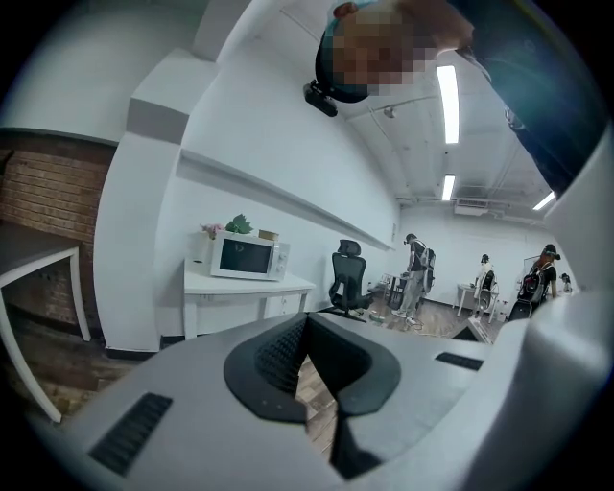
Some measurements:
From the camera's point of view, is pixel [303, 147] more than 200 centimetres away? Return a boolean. false
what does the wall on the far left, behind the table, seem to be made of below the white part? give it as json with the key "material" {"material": "brick"}
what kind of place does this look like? an indoor office or workspace
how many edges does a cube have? 12 edges
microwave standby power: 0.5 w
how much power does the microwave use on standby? 0.5 w
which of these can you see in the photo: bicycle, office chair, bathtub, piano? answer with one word chair
